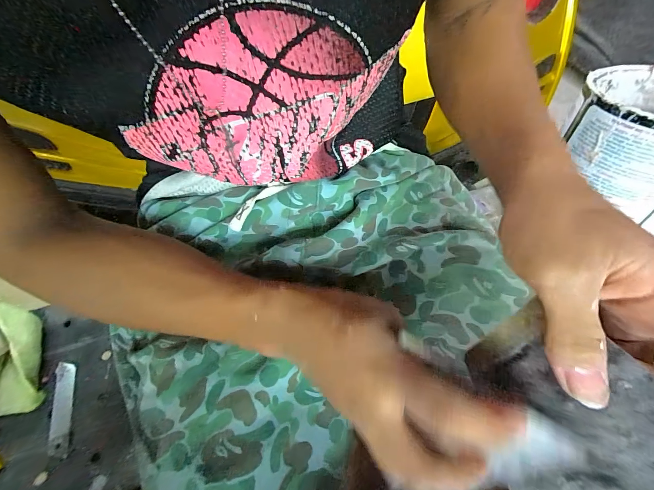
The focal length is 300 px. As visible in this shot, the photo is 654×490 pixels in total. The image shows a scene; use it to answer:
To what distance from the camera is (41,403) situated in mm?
346

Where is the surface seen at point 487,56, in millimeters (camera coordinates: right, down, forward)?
(131, -154, 249)

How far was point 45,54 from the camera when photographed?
0.175 meters

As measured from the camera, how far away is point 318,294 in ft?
0.713

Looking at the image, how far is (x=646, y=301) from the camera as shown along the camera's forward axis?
5.36 inches

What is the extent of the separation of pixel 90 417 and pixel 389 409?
358 mm

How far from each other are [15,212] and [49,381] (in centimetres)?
21.9

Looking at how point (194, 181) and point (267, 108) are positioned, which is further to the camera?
point (194, 181)

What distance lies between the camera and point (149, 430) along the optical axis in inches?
9.29

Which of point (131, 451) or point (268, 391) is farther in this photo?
point (131, 451)

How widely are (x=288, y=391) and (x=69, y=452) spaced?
10.58 inches

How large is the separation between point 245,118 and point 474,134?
18.0cm

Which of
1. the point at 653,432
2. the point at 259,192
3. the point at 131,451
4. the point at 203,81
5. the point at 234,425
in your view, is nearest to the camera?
the point at 653,432

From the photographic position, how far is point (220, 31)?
0.574 ft

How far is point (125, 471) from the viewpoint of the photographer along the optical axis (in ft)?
1.019

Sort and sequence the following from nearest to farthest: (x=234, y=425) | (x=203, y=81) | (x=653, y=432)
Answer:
1. (x=653, y=432)
2. (x=203, y=81)
3. (x=234, y=425)

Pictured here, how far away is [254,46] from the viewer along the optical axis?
0.181 meters

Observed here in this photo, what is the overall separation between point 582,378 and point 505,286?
0.143 meters

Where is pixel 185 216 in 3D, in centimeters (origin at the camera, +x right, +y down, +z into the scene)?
(-13.4, -2.7, 28.9)

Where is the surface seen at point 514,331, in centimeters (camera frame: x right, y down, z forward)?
(11.8, 5.5, 19.2)

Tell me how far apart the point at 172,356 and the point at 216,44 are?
0.228 m

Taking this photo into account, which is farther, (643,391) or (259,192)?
(259,192)

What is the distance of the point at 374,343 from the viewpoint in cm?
18.9
